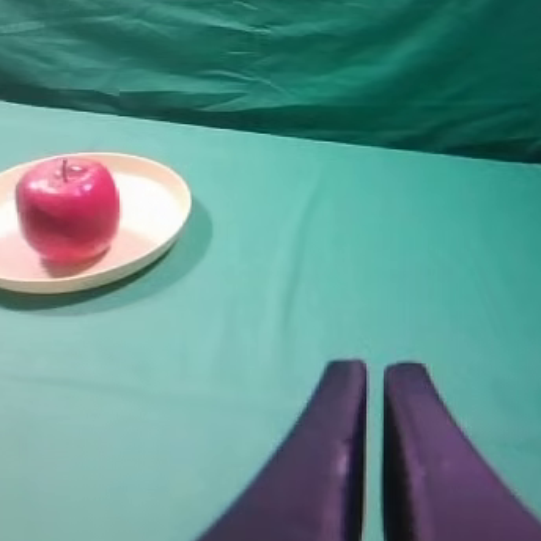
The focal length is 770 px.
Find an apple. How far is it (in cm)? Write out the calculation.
Pixel: (65, 195)
Edges: (67, 158), (67, 263)
Apparent size = 263 - 158 = 105 px
True size ≈ 8.1 cm
Depth = focal length * true size / apparent size = 770 * 8.1 / 105 = 59.4 cm
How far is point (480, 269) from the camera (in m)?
0.633
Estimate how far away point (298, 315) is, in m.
0.576
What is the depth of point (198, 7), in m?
0.787
